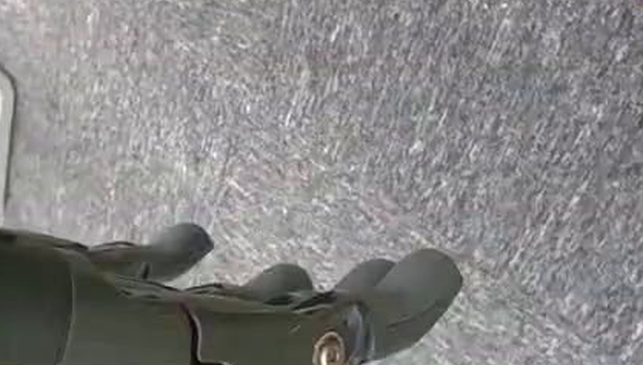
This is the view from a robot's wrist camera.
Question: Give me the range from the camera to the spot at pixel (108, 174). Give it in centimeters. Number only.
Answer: 107

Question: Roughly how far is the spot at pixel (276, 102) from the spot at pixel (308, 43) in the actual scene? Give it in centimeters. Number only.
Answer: 9

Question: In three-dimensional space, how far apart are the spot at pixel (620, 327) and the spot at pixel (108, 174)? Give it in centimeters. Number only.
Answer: 77

